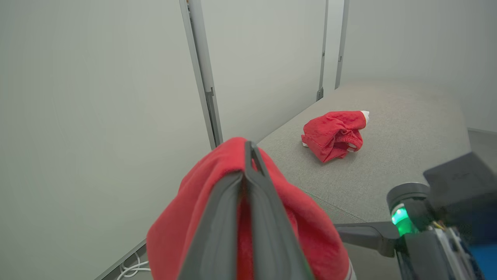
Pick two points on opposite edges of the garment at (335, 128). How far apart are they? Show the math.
Physical size ~ 12.1 cm
Opposite edges: (332, 111), (342, 158)
Size in pixels = sqrt((342 - 332)**2 + (158 - 111)**2) = 48 px
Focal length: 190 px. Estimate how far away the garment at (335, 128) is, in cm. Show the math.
Distance from the camera = focal length * physical size / size in pixels = 190 * 12.1 / 48 = 47.9 cm
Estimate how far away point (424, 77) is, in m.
1.095
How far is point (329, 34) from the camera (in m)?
1.365
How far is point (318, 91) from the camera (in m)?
1.557
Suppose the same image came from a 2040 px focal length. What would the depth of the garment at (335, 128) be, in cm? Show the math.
Distance from the camera = focal length * physical size / size in pixels = 2040 * 12.1 / 48 = 514.2 cm
